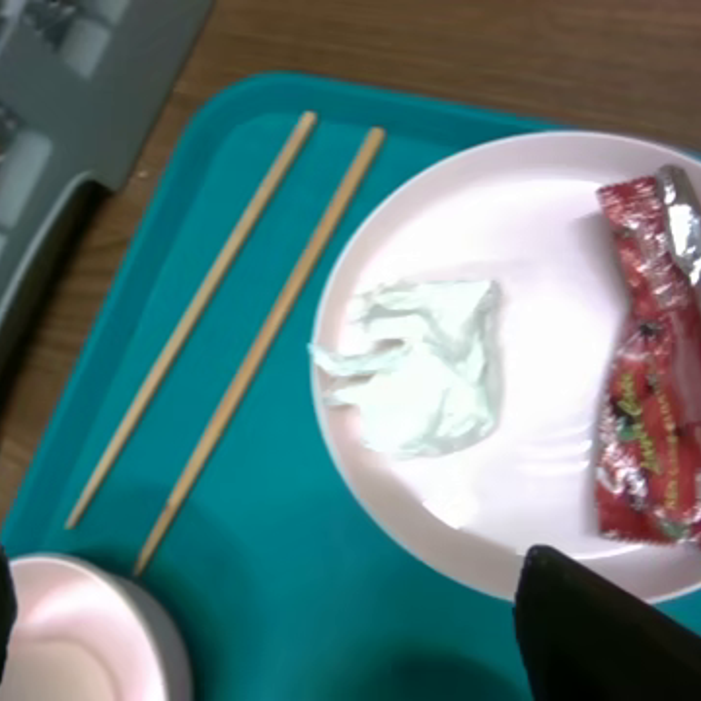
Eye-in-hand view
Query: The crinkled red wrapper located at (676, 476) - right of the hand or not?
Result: yes
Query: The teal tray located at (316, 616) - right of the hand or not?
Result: yes
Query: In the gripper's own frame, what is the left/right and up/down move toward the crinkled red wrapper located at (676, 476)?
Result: right 5.8 in and down 2.5 in
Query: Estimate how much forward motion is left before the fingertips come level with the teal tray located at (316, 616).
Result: around 4.9 in
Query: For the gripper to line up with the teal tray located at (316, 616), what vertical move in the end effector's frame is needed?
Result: down 5.6 in
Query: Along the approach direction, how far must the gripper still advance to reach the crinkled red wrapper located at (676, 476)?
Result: around 4.5 in
